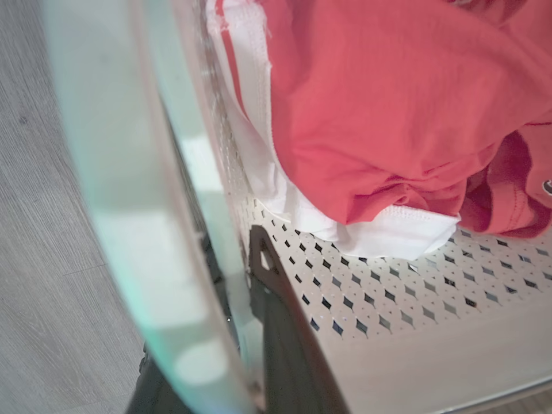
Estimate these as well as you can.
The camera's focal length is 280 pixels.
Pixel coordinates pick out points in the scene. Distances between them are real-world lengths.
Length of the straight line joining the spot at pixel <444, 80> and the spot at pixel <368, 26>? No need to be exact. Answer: About 0.04 metres
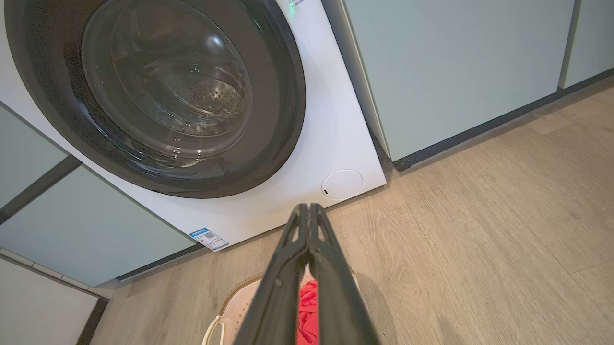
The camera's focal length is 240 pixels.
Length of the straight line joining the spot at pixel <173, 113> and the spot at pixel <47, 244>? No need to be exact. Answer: About 0.66 metres
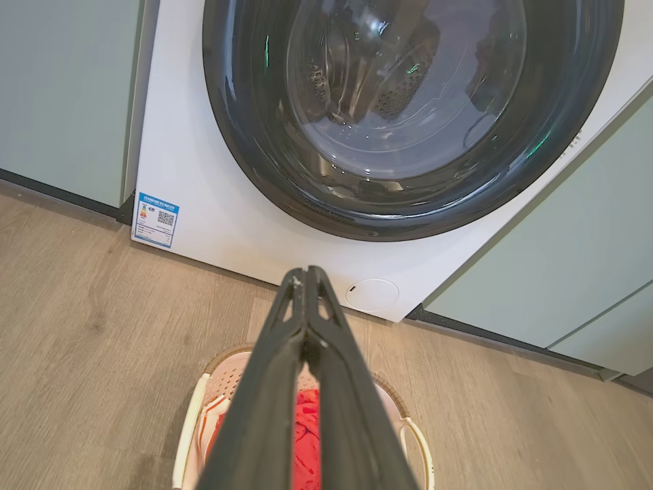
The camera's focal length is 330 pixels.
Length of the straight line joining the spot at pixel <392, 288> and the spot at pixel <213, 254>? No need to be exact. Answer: About 0.36 metres
